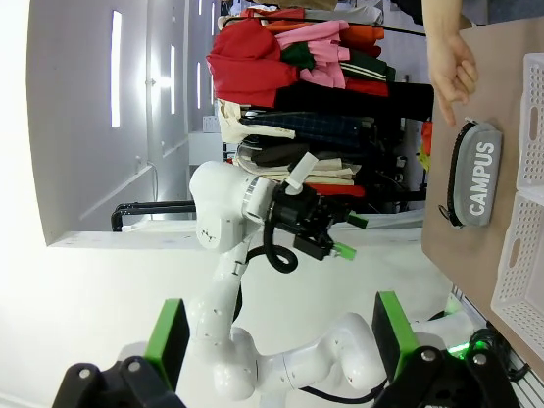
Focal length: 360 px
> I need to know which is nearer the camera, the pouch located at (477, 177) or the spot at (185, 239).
The pouch located at (477, 177).
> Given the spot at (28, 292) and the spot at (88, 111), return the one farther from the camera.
The spot at (88, 111).
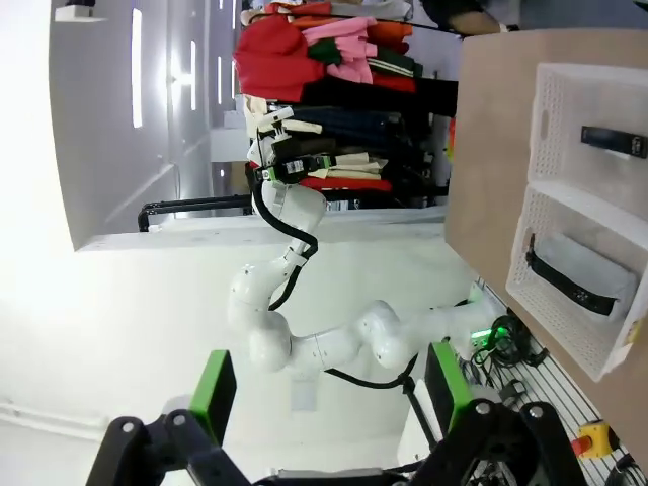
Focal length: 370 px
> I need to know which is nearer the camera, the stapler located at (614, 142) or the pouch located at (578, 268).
The stapler.
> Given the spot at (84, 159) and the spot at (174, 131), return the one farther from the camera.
The spot at (174, 131).
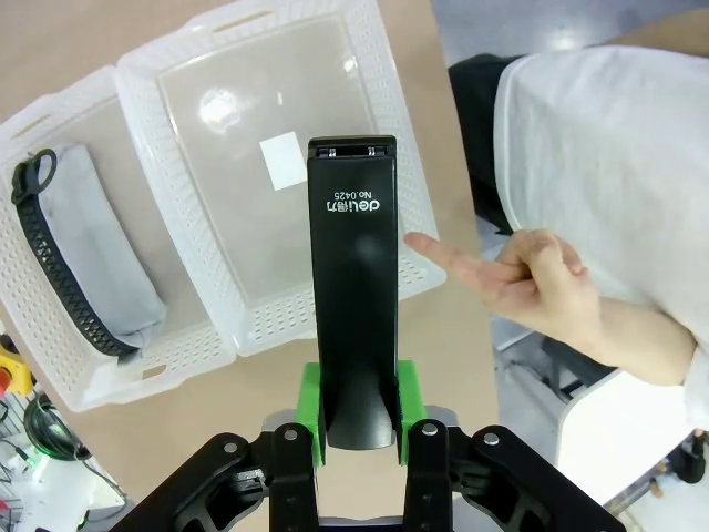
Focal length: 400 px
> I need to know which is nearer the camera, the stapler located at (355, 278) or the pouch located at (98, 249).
The stapler.
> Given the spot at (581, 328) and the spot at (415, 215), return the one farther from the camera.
The spot at (415, 215).
